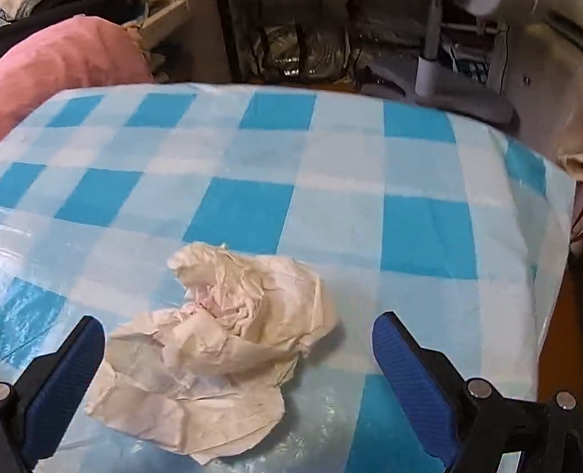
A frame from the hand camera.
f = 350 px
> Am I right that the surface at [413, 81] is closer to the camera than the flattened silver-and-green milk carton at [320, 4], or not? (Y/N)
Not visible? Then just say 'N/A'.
N/A
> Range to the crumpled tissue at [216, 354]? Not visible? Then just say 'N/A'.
approx. 135 millimetres
